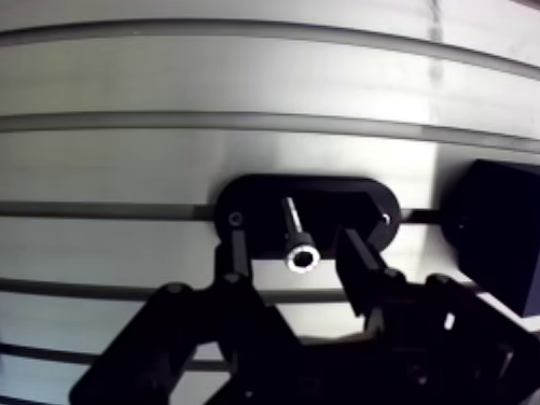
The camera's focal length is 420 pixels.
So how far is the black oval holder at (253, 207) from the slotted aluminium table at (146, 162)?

6.2 cm.

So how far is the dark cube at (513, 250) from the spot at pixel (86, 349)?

26.0 cm.

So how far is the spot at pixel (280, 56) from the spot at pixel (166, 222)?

10.8 cm.

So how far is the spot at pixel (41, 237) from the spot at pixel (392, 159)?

20.8 cm.

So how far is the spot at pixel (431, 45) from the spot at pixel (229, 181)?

14.6 cm.

